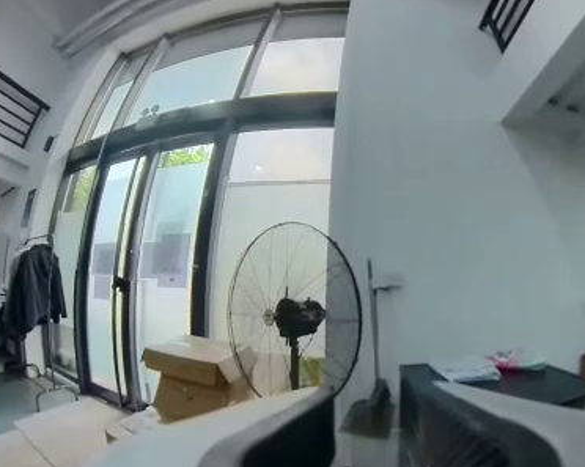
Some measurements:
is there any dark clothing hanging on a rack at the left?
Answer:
Yes, on the left
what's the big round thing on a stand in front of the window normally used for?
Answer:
Blowing air to cool people
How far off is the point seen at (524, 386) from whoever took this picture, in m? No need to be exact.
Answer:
0.4
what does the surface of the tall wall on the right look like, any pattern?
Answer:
It's plain and smooth with no obvious pattern.
